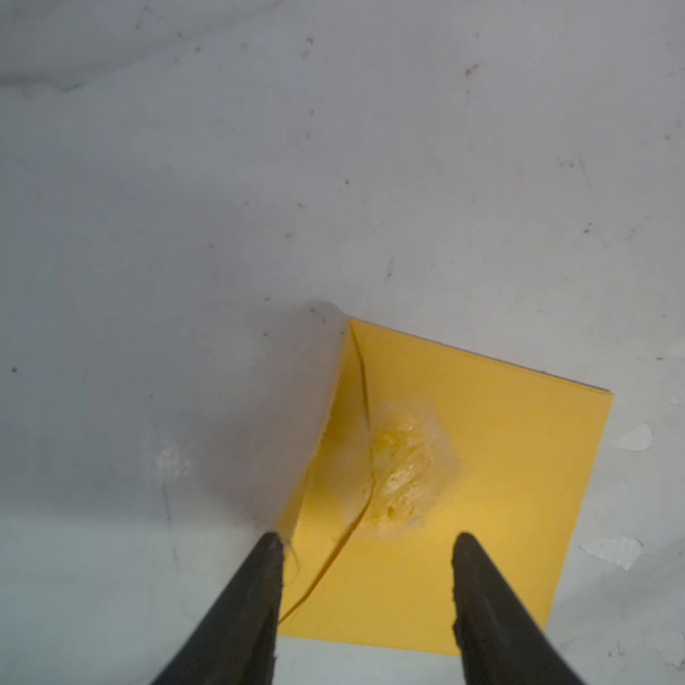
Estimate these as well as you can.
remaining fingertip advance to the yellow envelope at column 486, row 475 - 0.045 metres
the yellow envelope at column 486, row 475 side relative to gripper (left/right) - right
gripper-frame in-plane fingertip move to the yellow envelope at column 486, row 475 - 0.043 metres right, 0.022 metres down
